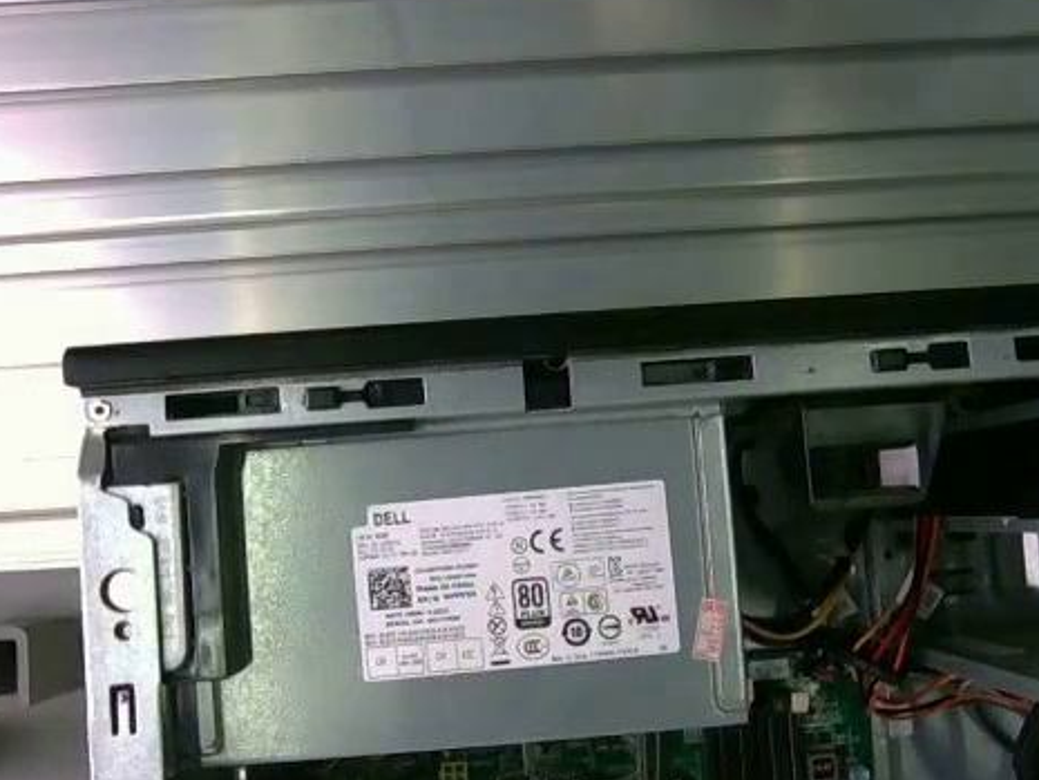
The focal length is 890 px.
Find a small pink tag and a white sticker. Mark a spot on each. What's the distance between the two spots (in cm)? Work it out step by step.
Small pink tag: pixel (707, 647), depth ≈ 21.6 cm
White sticker: pixel (539, 577), depth ≈ 21.6 cm
Difference across the image ≈ 4.5 cm
Depth difference = 21.6 - 21.6 = 0.0 cm
Distance = √(difference across the image² + depth difference²) = √(4.5² + 0.0²) = 4.5 cm
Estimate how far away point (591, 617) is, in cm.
21.6
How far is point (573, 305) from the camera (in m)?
0.381
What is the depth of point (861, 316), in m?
0.210
